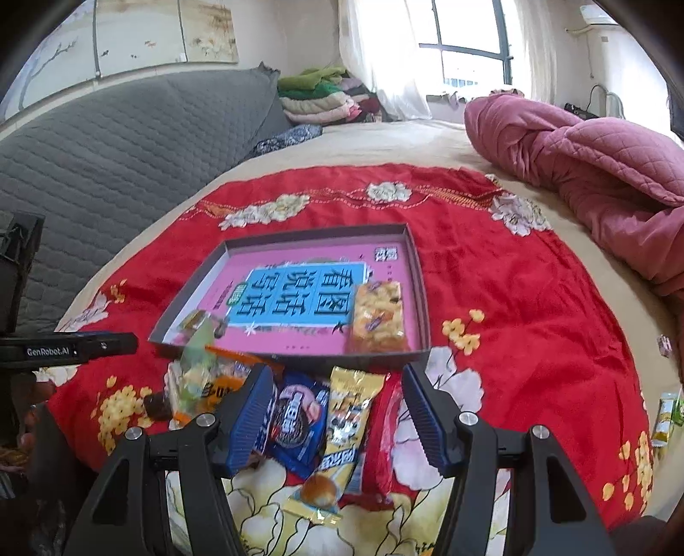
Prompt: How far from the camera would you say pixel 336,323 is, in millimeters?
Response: It's roughly 270 mm from the lens.

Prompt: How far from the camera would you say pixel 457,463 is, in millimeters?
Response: It's roughly 60 mm from the lens.

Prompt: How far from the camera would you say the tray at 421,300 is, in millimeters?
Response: It's roughly 248 mm from the lens.

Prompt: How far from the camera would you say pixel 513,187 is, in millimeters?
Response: It's roughly 518 mm from the lens.

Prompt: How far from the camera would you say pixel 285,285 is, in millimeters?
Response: It's roughly 331 mm from the lens.

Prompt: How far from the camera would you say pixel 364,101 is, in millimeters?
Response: It's roughly 1790 mm from the lens.

